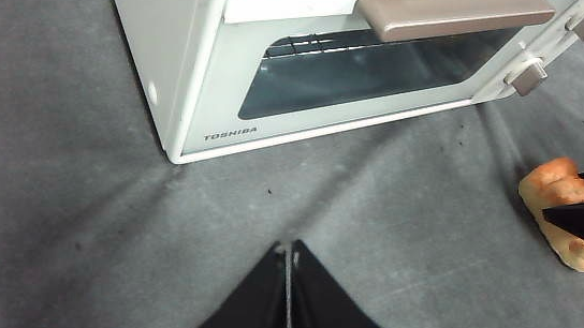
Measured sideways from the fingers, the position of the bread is 24.6 centimetres to the right.
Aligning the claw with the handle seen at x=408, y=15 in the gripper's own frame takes 6.1 centimetres to the right and 4.2 centimetres up.
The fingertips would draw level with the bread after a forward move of 30.9 centimetres.
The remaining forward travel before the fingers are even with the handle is 15.6 centimetres.
